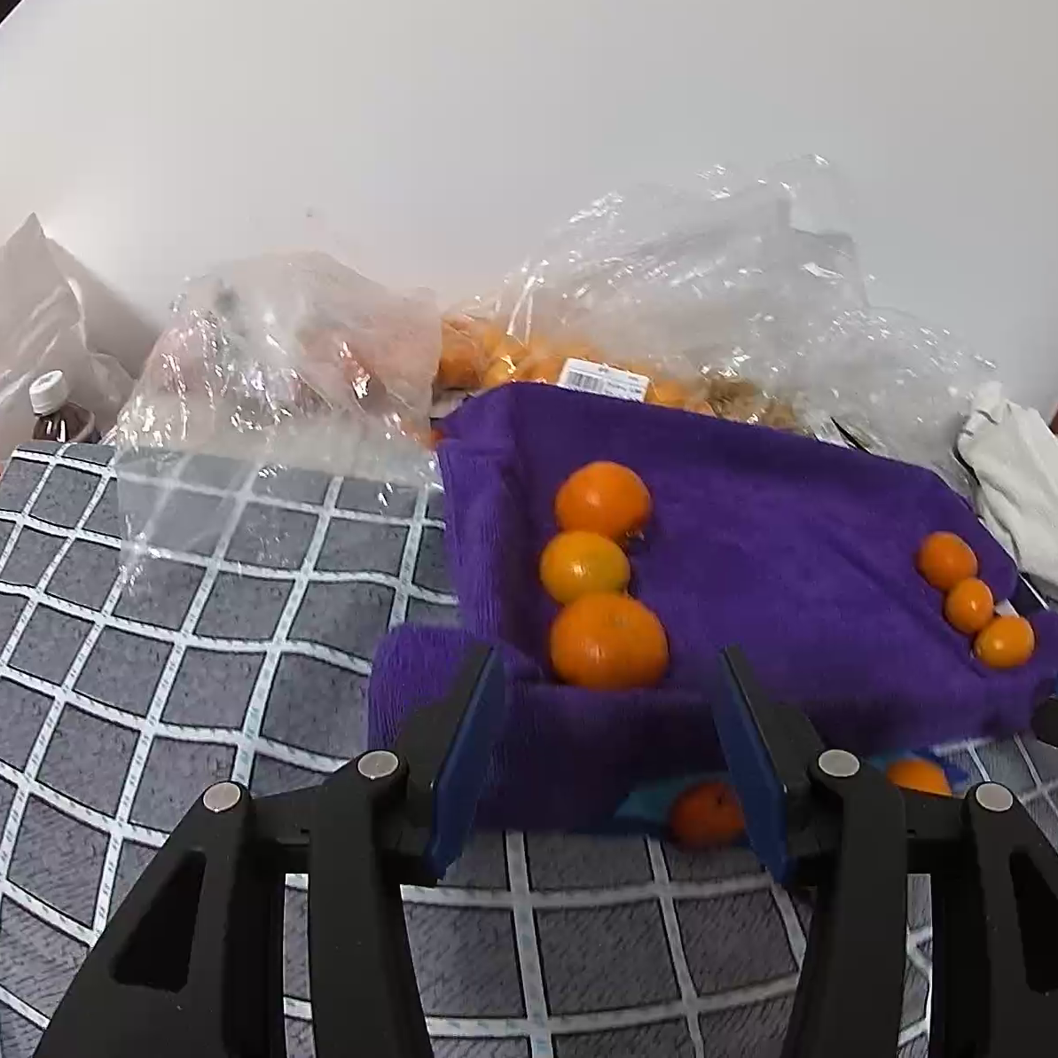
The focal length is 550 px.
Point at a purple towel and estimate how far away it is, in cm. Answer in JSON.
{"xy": [781, 543], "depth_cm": 30.0}
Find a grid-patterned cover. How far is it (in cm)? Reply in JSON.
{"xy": [184, 700], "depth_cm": 13.6}
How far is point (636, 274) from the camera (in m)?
0.38
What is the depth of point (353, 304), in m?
0.28
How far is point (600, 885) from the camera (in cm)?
13.5
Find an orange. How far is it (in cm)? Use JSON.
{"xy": [608, 643], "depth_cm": 17.6}
